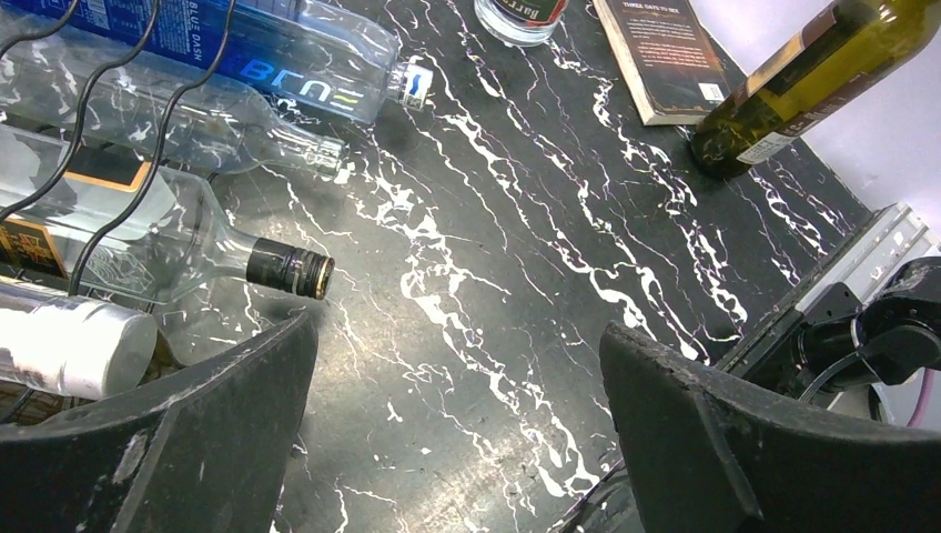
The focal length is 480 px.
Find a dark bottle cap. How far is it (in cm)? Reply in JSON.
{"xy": [289, 269], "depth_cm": 29.1}
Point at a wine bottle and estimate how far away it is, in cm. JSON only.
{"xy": [230, 136], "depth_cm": 32.8}
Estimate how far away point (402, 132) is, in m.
0.430
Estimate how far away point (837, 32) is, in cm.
37.5
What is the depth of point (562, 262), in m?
0.426
